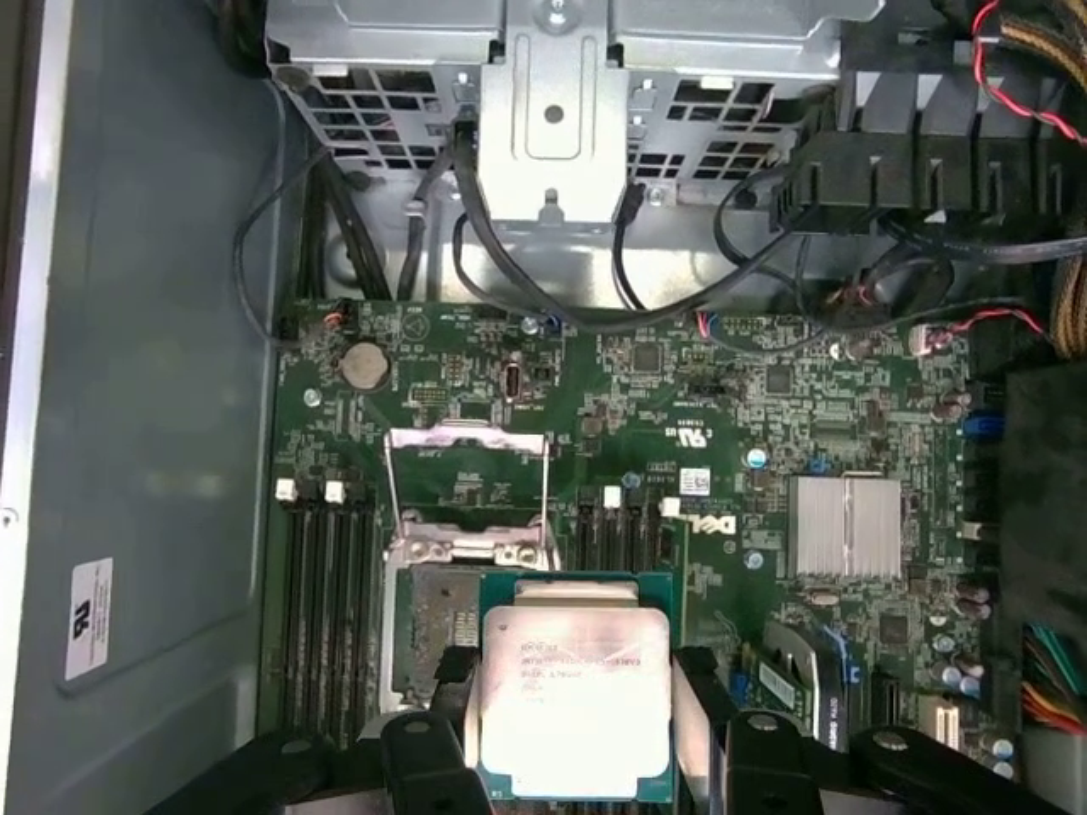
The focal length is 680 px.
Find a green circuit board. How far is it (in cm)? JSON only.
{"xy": [704, 432], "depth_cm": 29.4}
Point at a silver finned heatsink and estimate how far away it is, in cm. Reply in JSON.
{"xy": [843, 518], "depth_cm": 28.1}
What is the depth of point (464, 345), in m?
0.297
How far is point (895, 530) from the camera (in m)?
0.281
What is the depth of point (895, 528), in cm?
28.1
